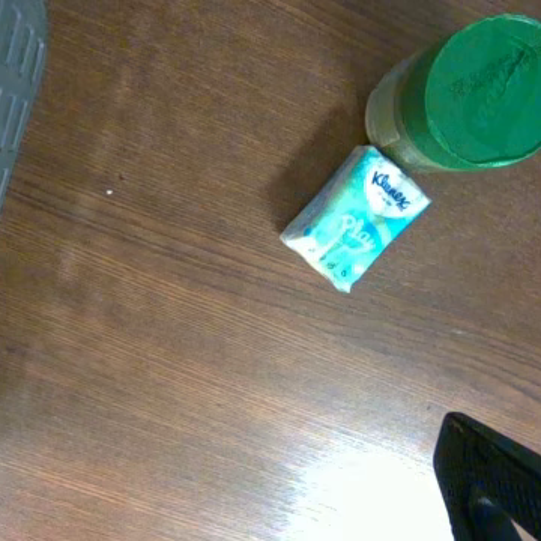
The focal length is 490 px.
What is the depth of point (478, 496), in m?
0.079
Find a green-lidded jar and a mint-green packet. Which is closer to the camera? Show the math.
Green-lidded jar: pixel (466, 107), depth ≈ 21.8 cm
Mint-green packet: pixel (370, 202), depth ≈ 27.6 cm
Comparison: 21.8 < 27.6
Closer to the camera: green-lidded jar
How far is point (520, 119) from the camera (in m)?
0.219
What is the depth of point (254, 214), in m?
0.311
